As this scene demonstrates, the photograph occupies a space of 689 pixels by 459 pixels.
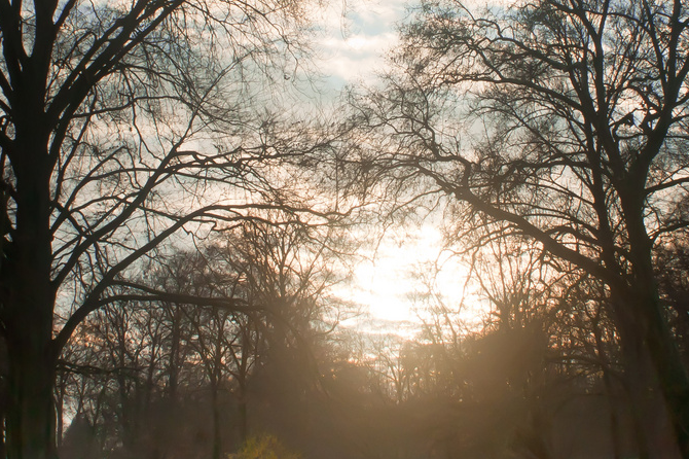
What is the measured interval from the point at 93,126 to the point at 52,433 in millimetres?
6242

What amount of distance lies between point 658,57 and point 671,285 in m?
11.7

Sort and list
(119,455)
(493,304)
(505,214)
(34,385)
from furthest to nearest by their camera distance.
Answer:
(119,455) > (493,304) > (505,214) > (34,385)

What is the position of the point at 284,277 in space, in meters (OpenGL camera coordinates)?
(-1.16, -0.91, -21.13)

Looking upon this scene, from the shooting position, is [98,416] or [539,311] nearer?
[539,311]

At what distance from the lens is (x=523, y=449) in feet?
140

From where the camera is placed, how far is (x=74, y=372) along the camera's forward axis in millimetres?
23718

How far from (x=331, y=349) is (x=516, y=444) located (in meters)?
16.1

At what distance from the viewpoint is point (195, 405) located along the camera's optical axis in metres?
58.7

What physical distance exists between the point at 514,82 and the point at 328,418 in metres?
26.6

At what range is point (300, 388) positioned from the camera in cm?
2269

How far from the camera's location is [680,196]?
32.1m

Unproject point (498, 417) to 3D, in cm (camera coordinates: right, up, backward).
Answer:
(582, -702, -4112)

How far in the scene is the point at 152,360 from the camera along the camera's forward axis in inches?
1005

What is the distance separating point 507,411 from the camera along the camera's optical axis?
4071 centimetres

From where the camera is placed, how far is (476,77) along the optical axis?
27.9 meters

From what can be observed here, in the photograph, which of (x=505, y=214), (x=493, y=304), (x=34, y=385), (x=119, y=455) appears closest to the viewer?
(x=34, y=385)

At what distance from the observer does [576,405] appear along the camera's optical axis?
49409mm

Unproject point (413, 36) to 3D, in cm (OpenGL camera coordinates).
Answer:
(181, 503, -2769)

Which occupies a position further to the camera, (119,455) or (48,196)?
(119,455)

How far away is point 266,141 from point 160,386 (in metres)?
24.4

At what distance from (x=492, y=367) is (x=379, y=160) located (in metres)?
16.4

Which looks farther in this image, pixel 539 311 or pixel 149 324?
pixel 539 311
